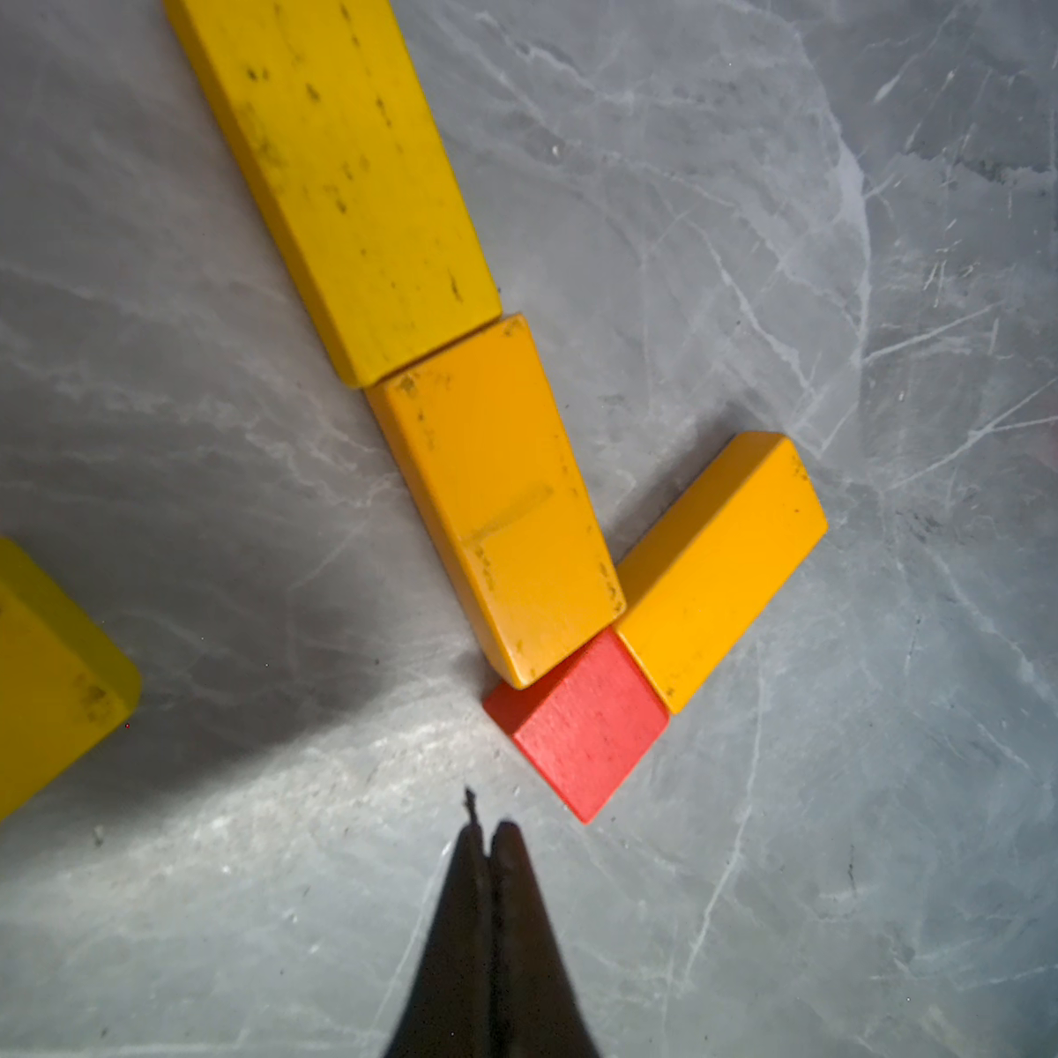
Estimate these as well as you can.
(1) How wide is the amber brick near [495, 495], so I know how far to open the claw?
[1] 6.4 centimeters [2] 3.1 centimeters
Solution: [2] 3.1 centimeters
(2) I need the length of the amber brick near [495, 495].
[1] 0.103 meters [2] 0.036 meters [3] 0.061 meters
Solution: [3] 0.061 meters
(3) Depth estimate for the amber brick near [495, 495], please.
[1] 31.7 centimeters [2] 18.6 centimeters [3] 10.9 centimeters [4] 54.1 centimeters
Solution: [3] 10.9 centimeters
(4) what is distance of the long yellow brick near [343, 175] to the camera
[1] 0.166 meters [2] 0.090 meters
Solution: [2] 0.090 meters
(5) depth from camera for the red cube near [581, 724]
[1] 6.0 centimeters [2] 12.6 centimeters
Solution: [2] 12.6 centimeters
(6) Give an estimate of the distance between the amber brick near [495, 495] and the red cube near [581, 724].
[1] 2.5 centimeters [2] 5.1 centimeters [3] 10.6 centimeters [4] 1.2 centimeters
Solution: [2] 5.1 centimeters
